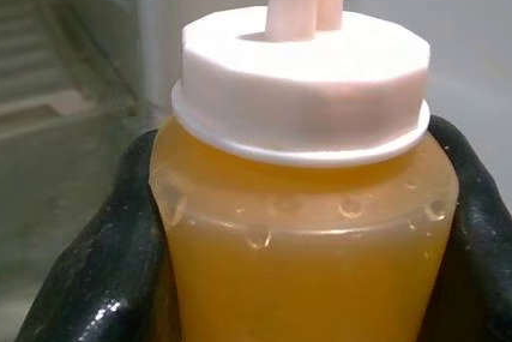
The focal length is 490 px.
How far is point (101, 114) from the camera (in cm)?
43.5
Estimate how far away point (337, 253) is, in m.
0.056
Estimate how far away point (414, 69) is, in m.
0.060
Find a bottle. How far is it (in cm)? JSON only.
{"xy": [303, 186], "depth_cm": 5.9}
